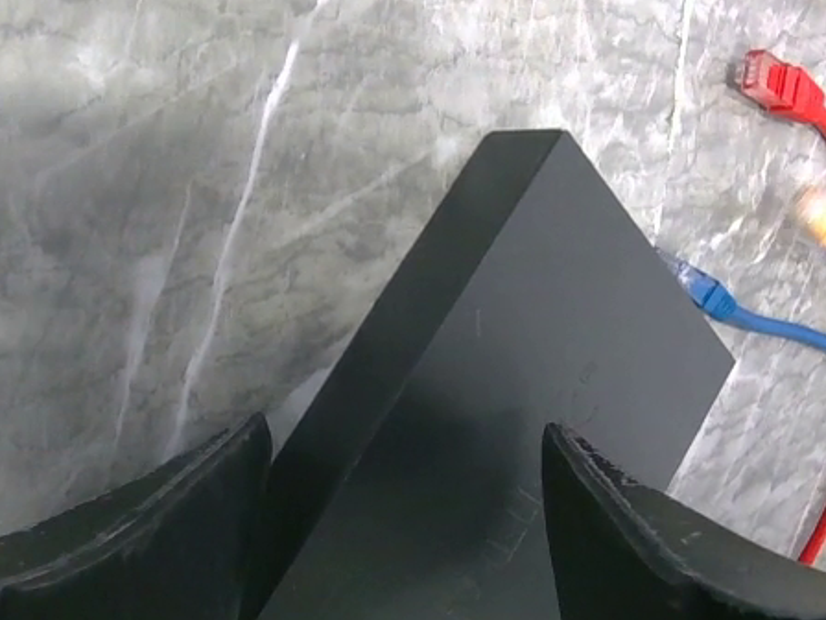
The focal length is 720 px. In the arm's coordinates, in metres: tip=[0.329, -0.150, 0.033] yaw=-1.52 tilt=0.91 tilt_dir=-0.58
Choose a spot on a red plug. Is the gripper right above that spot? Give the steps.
Red plug: pixel (782, 87)
Spot straight below the gripper: (400, 437)
Error right in the image ≈ 0.149 m
Error up in the image ≈ 0.086 m
Image right, in the arm's axes = (cos(yaw), sin(yaw)) = (cos(-1.52), sin(-1.52)) = (0.051, -0.999)
Image up, in the arm's axes = (-sin(yaw), cos(yaw)) = (0.999, 0.051)
Move = error right · image right + error up · image up = 0.149 · (0.051, -0.999) + 0.086 · (0.999, 0.051) = (0.094, -0.144) m
Target = tip + move = (0.329, -0.150) + (0.094, -0.144) = (0.423, -0.294) m
Length of the move = √(0.094² + (-0.144)²) = 0.172 m
Lined up (within 0.02 m)? 0.172 ≥ 0.02, so no
